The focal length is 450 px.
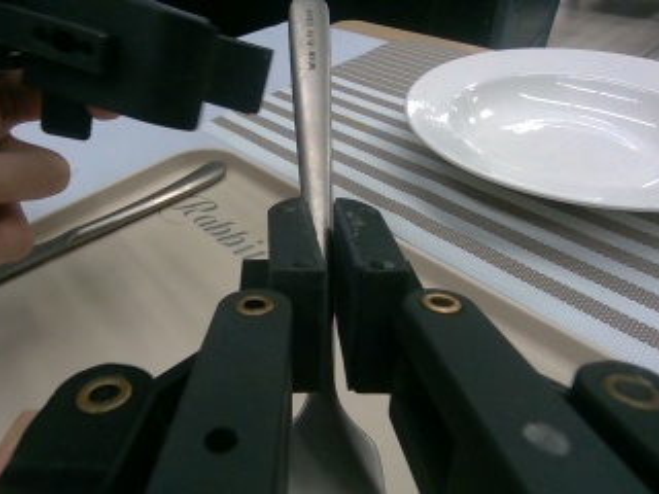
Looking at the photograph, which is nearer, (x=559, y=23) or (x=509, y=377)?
(x=509, y=377)

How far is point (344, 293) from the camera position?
0.087 metres

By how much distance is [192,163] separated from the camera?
307 mm

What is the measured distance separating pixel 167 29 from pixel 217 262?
0.167 m

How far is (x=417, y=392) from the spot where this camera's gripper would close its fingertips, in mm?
44

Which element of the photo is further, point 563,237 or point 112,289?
point 563,237

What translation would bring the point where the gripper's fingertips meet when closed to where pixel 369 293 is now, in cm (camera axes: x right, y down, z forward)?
(0.9, 0.2, -3.2)

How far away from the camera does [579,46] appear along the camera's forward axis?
2.518 meters

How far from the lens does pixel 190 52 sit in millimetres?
88

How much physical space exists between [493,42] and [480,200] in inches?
56.72

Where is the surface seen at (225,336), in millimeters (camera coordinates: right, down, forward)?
(-16, 13, 66)

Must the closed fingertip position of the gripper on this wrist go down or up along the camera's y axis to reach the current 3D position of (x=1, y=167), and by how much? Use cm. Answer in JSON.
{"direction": "up", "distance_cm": 3.1}

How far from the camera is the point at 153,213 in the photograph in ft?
0.896

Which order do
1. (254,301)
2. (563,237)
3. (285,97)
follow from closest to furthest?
1. (254,301)
2. (563,237)
3. (285,97)

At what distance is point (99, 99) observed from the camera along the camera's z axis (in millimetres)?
88

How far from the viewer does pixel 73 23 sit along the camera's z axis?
0.082 meters

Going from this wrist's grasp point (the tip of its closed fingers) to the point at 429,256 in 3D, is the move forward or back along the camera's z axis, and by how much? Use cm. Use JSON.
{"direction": "forward", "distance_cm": 11.5}

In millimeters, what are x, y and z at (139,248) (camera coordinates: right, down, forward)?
(-110, 1, 250)

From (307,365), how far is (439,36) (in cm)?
150.8

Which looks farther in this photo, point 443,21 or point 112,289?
point 443,21

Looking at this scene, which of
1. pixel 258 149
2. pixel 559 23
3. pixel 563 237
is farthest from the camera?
pixel 559 23

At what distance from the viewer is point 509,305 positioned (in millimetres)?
205

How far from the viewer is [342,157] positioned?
32.3 centimetres

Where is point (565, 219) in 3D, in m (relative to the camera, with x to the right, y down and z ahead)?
(0.134, -0.016, 0.269)

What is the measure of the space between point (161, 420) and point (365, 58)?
0.469 m

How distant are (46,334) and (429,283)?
0.617 ft

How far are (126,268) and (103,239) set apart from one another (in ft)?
0.109
